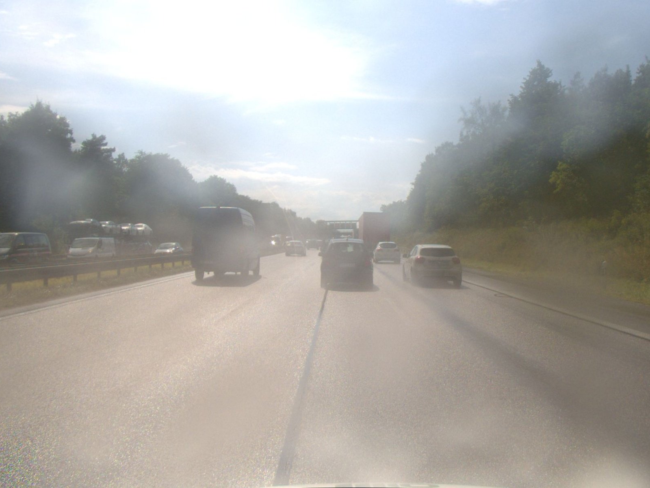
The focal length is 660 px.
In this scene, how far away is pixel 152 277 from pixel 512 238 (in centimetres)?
3027

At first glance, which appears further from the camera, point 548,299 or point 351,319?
point 548,299

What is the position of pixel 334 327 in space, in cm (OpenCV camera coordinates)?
(18, 142, 1177)

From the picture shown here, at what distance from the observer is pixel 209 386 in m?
7.21

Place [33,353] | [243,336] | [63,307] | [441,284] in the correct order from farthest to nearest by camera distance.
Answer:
[441,284] → [63,307] → [243,336] → [33,353]

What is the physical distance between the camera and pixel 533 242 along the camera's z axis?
140ft

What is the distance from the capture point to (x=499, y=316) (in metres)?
13.7

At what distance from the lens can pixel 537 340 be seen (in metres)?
10.3

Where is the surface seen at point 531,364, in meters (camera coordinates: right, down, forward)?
(2.65, 1.47, 8.32)

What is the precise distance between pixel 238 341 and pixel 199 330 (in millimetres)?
1425

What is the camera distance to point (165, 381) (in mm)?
7252

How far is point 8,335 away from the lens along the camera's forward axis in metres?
10.7

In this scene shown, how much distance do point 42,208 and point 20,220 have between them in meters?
2.47

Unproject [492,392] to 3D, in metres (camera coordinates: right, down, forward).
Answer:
(1.77, 1.49, 6.84)

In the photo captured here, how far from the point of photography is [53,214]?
240 ft

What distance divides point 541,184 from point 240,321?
4681 centimetres

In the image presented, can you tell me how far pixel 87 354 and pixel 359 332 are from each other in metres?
4.39

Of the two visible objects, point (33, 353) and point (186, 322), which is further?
point (186, 322)

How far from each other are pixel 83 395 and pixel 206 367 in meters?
1.85

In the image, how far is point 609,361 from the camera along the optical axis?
854 cm

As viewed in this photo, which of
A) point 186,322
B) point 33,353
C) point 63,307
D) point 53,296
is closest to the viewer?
point 33,353

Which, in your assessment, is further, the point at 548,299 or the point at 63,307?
the point at 548,299

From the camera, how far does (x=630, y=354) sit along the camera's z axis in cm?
905
